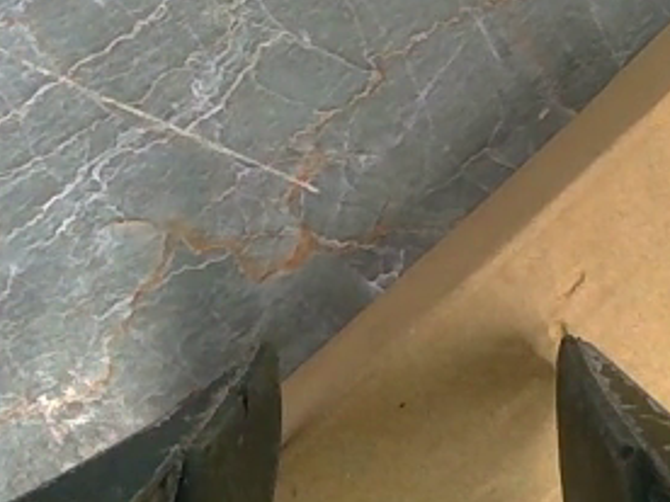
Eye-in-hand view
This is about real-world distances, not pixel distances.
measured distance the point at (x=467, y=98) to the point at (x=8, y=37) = 9.3 centimetres
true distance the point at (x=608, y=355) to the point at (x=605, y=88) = 6.2 centimetres
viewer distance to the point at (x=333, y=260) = 20.0 centimetres
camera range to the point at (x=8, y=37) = 19.3 centimetres
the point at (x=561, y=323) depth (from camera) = 15.1 centimetres
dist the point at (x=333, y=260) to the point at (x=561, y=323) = 6.2 centimetres
